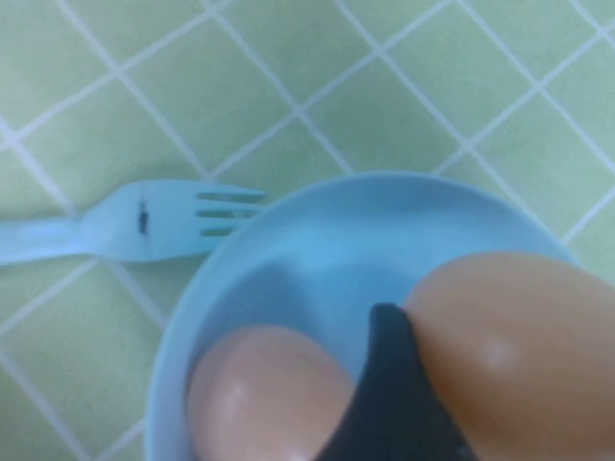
1. whats closer to the camera pixel (187, 208) or pixel (548, 443)
Pixel (548, 443).
2. whats closer to the camera pixel (530, 147) or the bowl seen at (317, 251)
The bowl seen at (317, 251).
3. whats closer to the camera pixel (50, 434) or pixel (250, 186)
Pixel (50, 434).
